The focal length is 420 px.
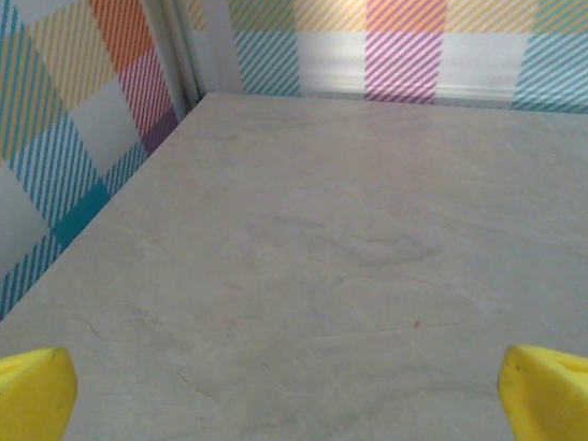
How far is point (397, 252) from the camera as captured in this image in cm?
34.7

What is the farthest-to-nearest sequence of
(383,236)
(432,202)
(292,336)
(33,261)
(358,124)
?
(358,124) → (33,261) → (432,202) → (383,236) → (292,336)

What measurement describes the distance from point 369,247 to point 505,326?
114mm

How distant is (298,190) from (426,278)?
15.1cm

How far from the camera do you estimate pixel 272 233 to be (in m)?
0.375

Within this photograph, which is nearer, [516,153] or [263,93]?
[516,153]

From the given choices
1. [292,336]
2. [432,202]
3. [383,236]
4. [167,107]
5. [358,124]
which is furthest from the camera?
[167,107]

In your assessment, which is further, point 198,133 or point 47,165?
point 198,133

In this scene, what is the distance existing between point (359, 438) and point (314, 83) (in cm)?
43.8

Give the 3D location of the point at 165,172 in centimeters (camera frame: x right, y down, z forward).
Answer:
(-14.2, -5.3, 45.9)

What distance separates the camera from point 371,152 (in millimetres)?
451

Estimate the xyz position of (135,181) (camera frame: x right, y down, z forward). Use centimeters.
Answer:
(-17.1, -4.2, 45.1)

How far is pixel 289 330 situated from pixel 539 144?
12.76 inches

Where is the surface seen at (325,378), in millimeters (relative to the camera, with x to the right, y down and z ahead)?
(20, 102, 276)

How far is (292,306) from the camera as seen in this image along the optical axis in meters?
0.318

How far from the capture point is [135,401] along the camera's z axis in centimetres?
27.5

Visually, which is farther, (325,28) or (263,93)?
(263,93)

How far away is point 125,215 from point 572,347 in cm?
38.2

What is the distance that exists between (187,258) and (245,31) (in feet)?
1.081

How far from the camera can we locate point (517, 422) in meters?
0.090

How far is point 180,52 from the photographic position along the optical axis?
0.564 m

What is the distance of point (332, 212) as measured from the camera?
1.274ft

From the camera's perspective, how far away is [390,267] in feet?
1.104
